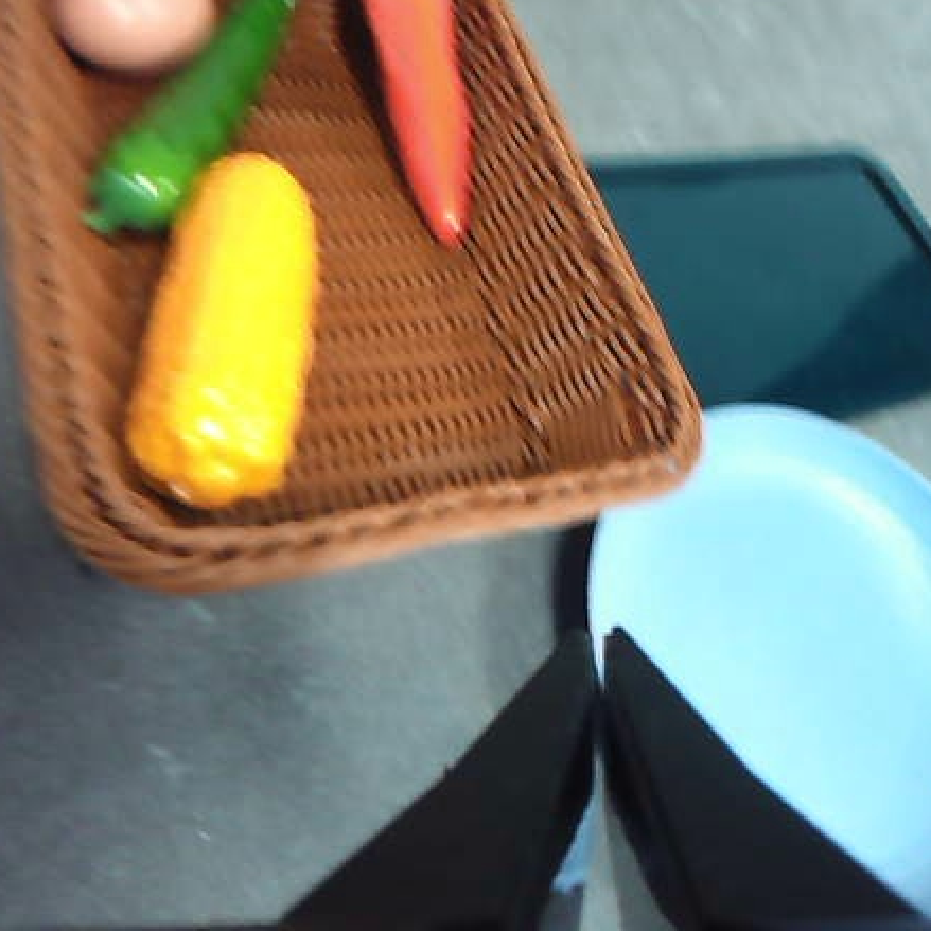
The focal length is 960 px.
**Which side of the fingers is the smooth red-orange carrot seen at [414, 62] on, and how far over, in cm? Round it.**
8 centimetres to the left

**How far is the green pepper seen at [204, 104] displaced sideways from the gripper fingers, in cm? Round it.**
14 centimetres to the left

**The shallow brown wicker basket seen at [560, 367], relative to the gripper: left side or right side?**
Left

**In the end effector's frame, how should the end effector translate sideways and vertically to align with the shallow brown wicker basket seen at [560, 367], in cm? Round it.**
2 centimetres to the left, 4 centimetres down

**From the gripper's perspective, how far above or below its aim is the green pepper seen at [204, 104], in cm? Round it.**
6 centimetres up

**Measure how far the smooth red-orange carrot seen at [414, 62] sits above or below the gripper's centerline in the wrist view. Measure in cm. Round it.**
7 centimetres up

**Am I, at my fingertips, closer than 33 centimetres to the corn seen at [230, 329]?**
Yes

